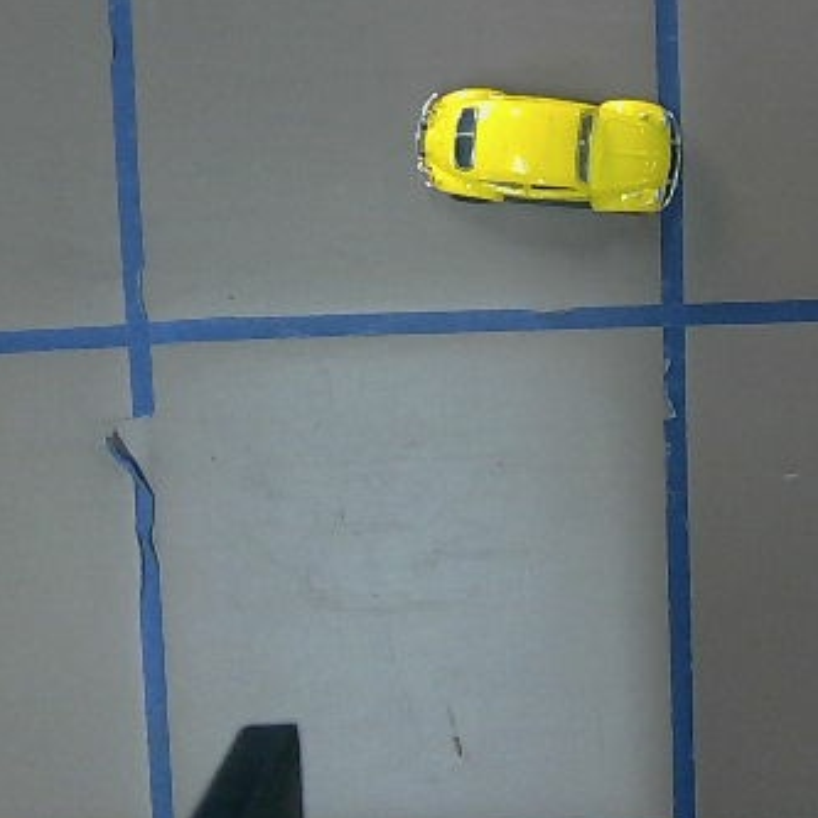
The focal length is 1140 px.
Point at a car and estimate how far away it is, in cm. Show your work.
Position in the image: (551, 153)
Endpoints: (418, 142), (678, 160)
Size in pixels = sqrt((678 - 418)^2 + (160 - 142)^2) = 261 px
Real size: about 11.1 cm
Depth = focal length * real size / size in pixels = 1140 * 11.1 / 261 = 48.5 cm
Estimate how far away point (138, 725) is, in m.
0.522
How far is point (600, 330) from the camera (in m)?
0.507
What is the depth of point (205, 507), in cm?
51.5
